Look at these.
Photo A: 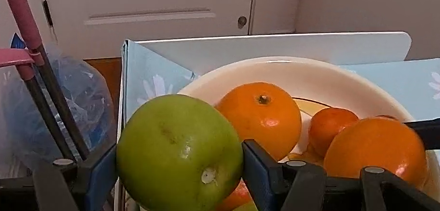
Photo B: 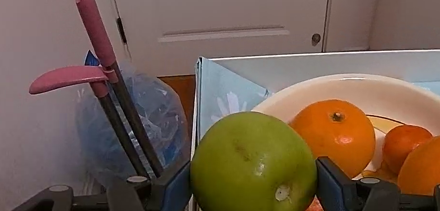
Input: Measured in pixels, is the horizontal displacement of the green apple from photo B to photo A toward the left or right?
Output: Left.
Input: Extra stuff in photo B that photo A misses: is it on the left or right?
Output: Left.
